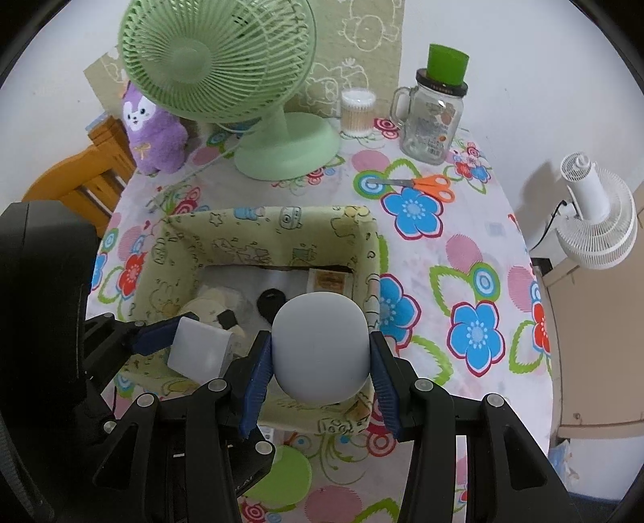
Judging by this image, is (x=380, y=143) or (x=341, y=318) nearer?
(x=341, y=318)

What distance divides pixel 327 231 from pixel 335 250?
0.096 feet

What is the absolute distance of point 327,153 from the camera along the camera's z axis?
338 mm

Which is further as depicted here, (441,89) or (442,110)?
(442,110)

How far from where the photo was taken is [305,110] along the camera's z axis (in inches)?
15.32

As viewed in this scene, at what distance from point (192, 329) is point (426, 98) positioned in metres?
0.359

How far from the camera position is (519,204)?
0.569 meters

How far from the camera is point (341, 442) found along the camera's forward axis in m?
0.197

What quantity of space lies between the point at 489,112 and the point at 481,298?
0.408 metres

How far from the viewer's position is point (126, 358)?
10.9 centimetres

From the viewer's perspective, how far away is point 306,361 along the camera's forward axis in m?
0.107

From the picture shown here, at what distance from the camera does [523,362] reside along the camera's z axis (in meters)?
0.205

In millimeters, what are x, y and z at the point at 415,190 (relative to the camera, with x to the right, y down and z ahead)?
(132, -118, 311)

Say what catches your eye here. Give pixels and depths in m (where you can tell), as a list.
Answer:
- white fan (595,217)
- green desk fan (226,68)
- purple plush toy (155,133): 0.299 m
- wooden chair (86,177)
- glass mug jar (433,124)
- flowered tablecloth (462,281): 0.252 m

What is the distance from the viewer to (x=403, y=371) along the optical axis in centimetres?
8.5

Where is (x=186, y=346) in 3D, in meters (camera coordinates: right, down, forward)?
(-0.086, 0.046, 0.140)

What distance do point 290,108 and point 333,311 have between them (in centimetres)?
43.2

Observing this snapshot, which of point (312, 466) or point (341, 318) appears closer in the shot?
point (341, 318)
